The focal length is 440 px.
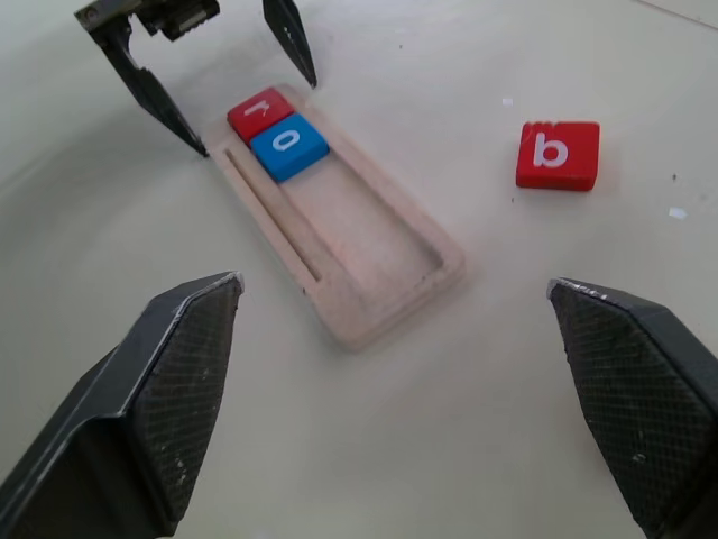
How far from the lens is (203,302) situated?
80mm

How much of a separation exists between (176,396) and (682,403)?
0.240ft

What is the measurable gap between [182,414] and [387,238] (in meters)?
0.13

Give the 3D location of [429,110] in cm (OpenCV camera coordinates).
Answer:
(3.7, -7.7, 21.6)

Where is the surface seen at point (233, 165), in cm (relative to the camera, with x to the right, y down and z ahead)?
(-6.4, -5.5, 23.8)

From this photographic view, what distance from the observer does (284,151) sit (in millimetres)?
223

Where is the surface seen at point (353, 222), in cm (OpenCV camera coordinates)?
(0.0, -2.0, 19.4)

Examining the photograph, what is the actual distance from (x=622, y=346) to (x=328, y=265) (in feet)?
0.41

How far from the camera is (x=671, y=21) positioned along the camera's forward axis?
7.90 inches

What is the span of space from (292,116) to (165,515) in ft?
0.68

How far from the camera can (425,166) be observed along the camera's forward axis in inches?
7.83

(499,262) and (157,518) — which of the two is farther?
(499,262)

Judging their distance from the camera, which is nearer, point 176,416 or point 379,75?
point 176,416

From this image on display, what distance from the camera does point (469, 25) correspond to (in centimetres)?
24.1

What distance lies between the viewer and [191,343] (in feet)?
0.24

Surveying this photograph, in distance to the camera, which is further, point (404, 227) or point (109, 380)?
point (404, 227)

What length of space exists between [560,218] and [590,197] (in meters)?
0.01

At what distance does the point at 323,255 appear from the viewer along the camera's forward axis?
18.9 cm

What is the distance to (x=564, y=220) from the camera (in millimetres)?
166

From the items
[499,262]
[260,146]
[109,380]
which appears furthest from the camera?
[260,146]

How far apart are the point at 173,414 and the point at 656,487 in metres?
0.07

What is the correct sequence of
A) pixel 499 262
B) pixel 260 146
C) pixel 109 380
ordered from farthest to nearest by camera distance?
1. pixel 260 146
2. pixel 499 262
3. pixel 109 380

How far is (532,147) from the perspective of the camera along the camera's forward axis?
182 millimetres
